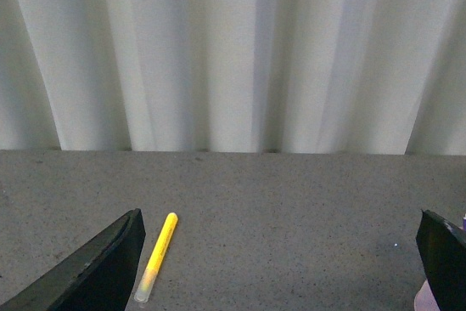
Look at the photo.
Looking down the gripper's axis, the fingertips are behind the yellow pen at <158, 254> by 21.9 cm.
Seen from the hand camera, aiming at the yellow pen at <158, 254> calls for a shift down.
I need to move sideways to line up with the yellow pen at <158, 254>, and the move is 11.7 cm left.
